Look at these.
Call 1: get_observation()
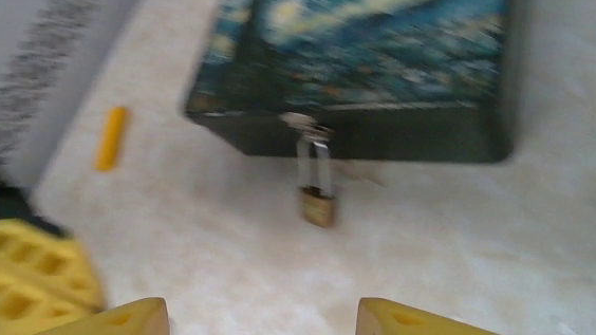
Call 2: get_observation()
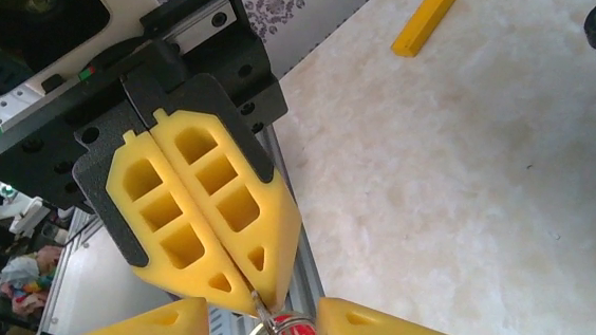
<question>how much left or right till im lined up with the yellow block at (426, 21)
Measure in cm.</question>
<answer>right 18.5</answer>
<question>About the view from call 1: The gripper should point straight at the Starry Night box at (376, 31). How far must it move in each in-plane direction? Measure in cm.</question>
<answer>right 7.5; up 3.2</answer>
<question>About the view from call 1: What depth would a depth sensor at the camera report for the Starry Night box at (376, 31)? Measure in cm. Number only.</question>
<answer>26.5</answer>
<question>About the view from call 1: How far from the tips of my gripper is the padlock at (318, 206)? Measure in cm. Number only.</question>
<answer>22.6</answer>
